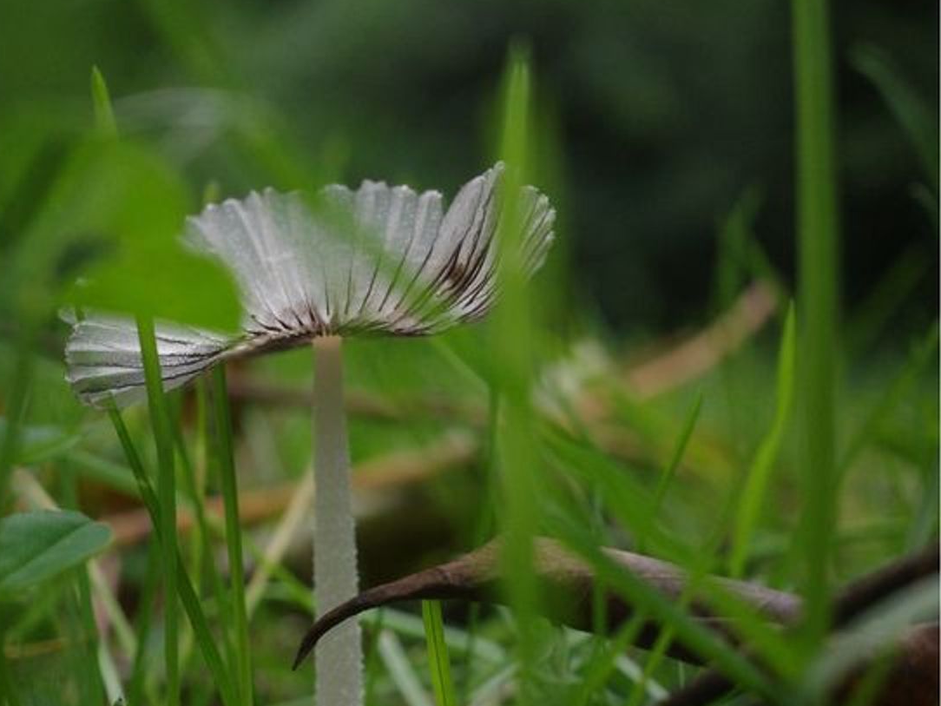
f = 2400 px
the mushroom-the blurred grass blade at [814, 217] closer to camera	blurred grass blade
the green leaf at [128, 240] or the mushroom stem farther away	mushroom stem
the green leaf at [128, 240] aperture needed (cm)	1.1
